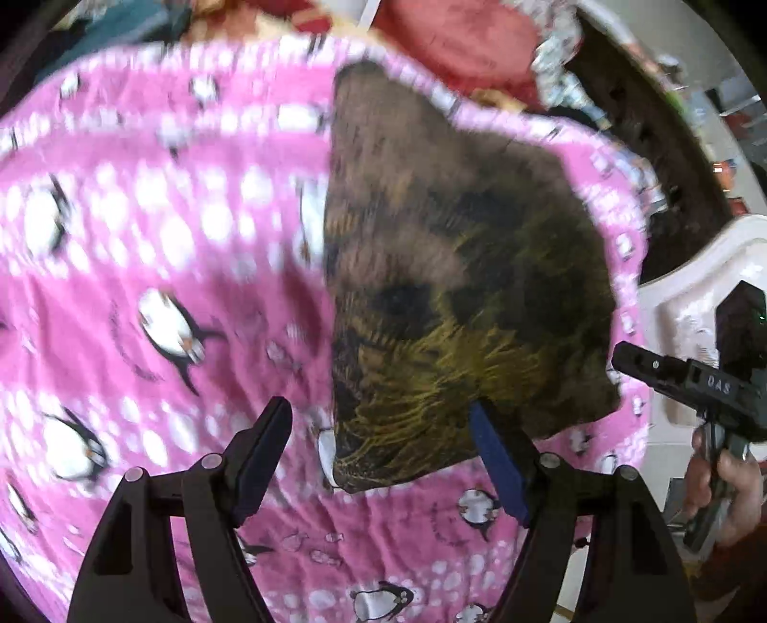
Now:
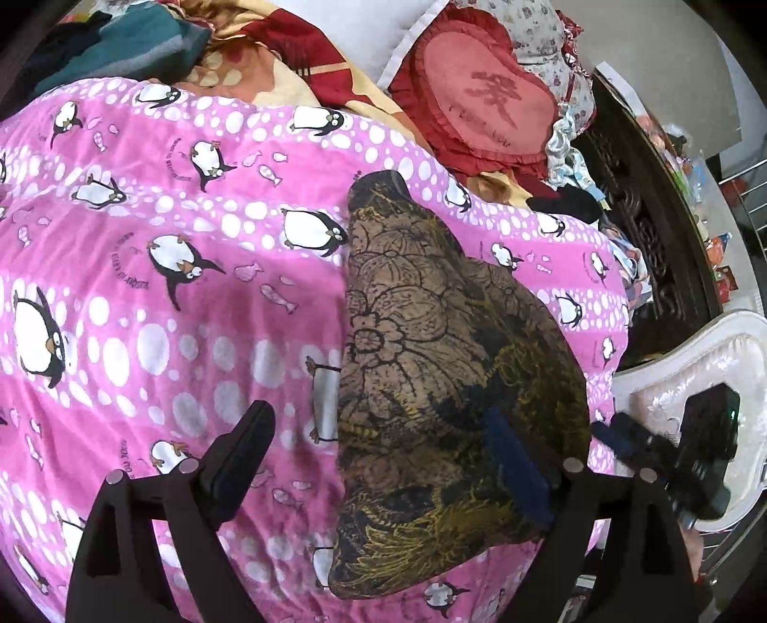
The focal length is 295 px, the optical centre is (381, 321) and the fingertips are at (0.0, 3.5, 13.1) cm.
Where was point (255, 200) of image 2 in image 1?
[250, 106]
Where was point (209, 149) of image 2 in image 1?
[205, 80]
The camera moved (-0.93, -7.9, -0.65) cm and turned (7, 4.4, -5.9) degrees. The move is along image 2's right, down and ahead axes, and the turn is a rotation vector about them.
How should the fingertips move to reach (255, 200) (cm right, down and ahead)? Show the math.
Match in image 1: (250, 106)
Lens distortion: too large to triangulate
Depth ≈ 21.1 cm
Right of the camera ≈ -10.2 cm
Down from the camera ≈ -9.9 cm
From the fingertips = (right, down, depth) − fingertips = (-10.2, -9.9, 21.1) − (0.0, 3.5, 13.1) = (-10.2, -13.4, 8.0) cm
Is that point where the fingertips would close? no
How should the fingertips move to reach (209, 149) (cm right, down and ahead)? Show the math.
Match in image 1: (205, 80)
Lens distortion: too large to triangulate
Depth ≈ 20.3 cm
Right of the camera ≈ -15.7 cm
Down from the camera ≈ -15.8 cm
From the fingertips = (right, down, depth) − fingertips = (-15.7, -15.8, 20.3) − (0.0, 3.5, 13.1) = (-15.7, -19.3, 7.2) cm
Is that point where the fingertips would close? no
